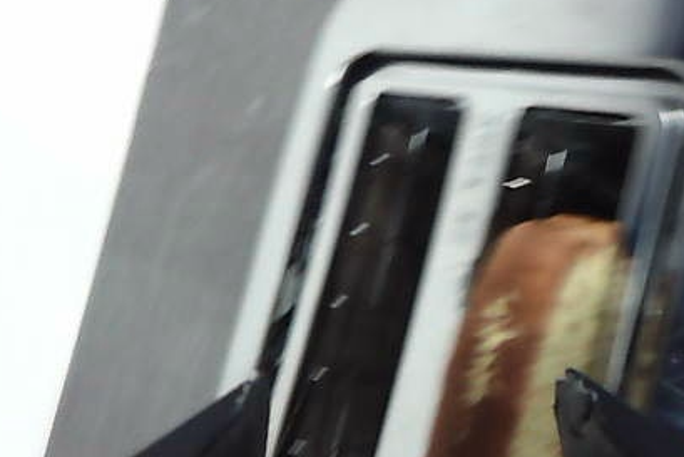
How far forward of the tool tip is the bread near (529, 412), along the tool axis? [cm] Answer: 1.4cm.
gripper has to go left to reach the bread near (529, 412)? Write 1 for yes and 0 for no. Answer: 0
